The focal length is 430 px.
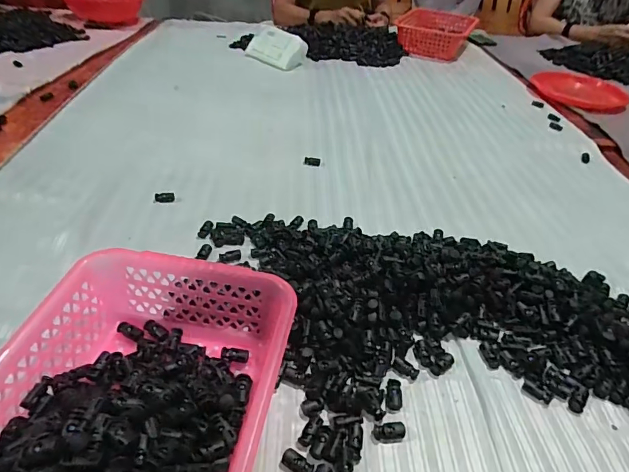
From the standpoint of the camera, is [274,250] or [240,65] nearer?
[274,250]

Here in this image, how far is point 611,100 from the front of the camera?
984 mm

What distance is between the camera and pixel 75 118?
2.738 feet

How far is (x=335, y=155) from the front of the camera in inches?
29.64

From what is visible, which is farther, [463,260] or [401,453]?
[463,260]

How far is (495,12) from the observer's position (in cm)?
230.2

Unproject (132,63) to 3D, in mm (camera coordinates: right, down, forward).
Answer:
(-464, -439, 1097)

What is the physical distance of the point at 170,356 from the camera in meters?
0.41

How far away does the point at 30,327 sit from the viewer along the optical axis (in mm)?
357

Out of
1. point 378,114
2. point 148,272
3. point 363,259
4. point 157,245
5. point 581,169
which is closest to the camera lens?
point 148,272

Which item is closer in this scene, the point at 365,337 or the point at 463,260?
the point at 365,337

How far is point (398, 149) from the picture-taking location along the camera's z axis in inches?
31.25

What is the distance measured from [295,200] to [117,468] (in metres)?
0.43

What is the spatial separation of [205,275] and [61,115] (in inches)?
25.17

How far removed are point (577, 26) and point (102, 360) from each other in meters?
1.72

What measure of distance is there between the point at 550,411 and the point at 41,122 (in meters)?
0.94

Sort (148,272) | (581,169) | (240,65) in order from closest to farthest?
(148,272)
(581,169)
(240,65)

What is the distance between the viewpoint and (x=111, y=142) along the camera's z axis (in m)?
0.75

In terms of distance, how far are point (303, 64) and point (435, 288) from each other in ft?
2.75

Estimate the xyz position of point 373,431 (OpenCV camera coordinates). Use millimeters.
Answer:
(52, 173, 380)

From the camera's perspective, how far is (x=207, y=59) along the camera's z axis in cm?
115.6

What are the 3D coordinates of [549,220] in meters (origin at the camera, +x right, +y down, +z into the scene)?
(0.362, -0.023, 0.663)

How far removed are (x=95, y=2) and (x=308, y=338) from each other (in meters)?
1.41
